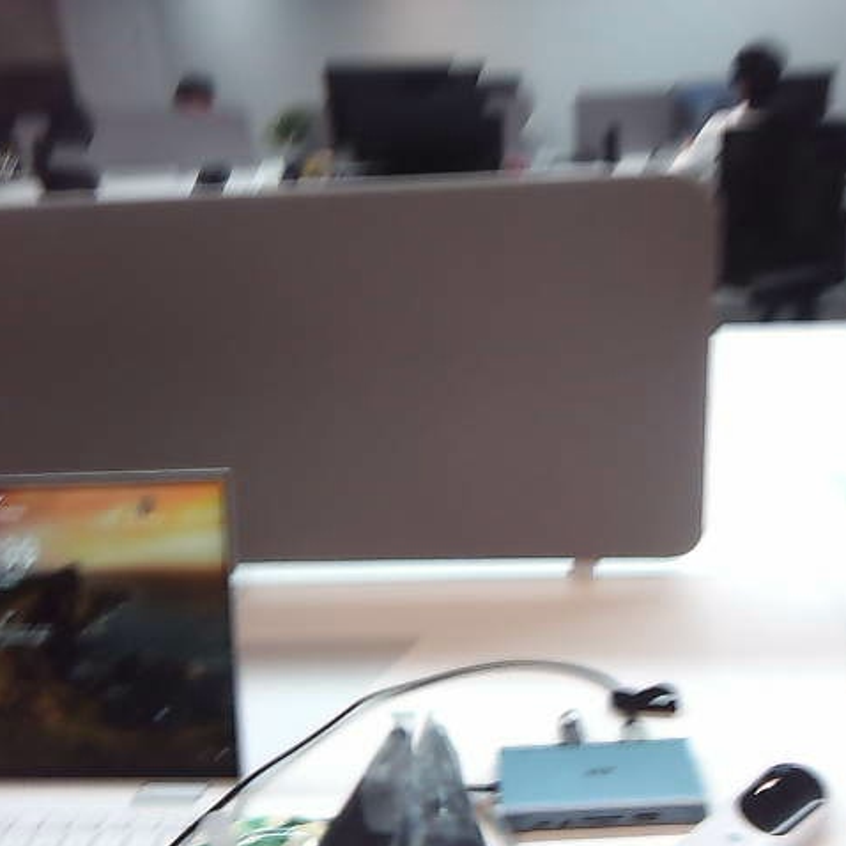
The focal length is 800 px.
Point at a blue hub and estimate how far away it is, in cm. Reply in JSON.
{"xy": [602, 783], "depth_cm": 47.7}
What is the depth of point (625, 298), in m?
0.58
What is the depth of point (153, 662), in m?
0.50
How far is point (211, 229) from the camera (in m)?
0.57
